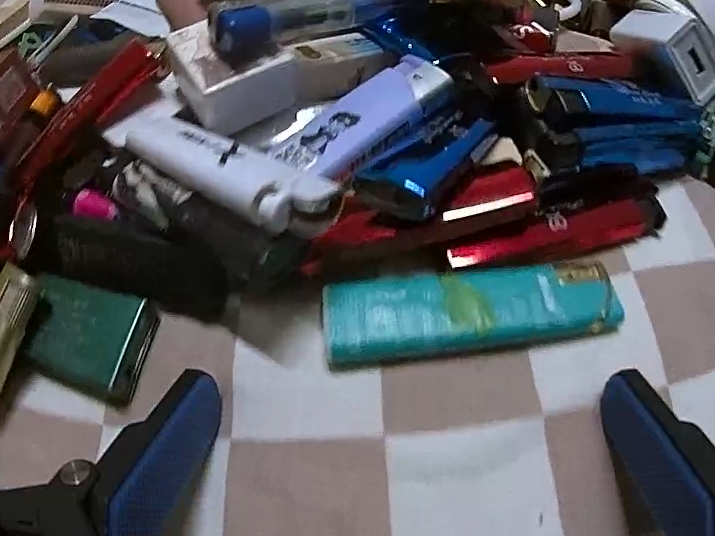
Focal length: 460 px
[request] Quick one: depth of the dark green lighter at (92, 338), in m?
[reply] 0.103 m
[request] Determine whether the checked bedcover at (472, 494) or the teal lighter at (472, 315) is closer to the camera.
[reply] The checked bedcover
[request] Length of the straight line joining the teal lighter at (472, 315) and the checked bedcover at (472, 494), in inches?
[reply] 1.8 in
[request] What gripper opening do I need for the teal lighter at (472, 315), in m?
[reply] 0.021 m
